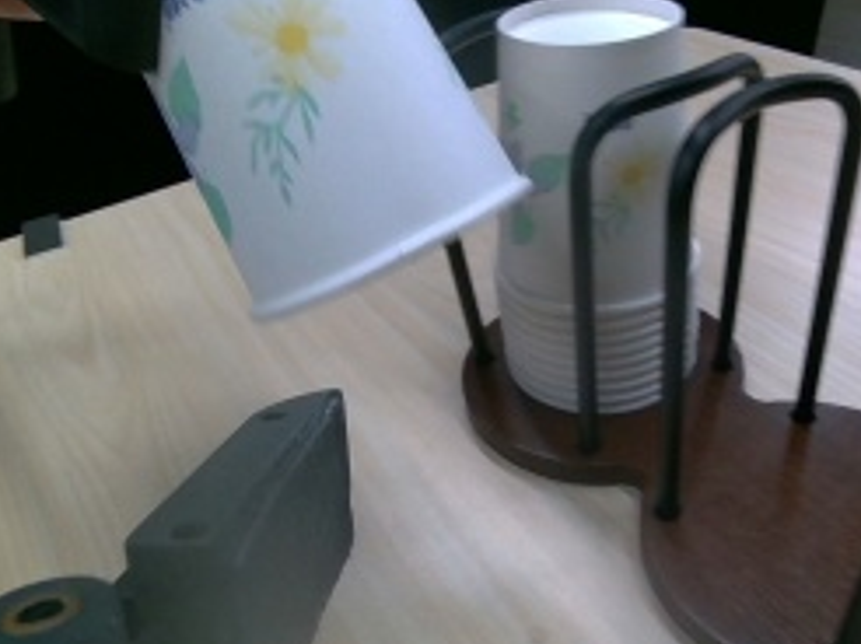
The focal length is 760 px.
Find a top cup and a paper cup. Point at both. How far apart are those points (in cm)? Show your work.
Top cup: at (589, 47), depth ~ 19.9 cm
Paper cup: at (348, 162), depth ~ 14.3 cm
Difference across the image ~ 6.8 cm
Depth difference = 19.9 - 14.3 = 5.6 cm
Straight-line distance = sqrt(difference across the image**2 + depth difference**2) = sqrt(6.8**2 + 5.6**2) = 8.8 cm
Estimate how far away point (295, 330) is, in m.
0.348
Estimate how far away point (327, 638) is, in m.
0.223
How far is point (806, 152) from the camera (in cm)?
44.7
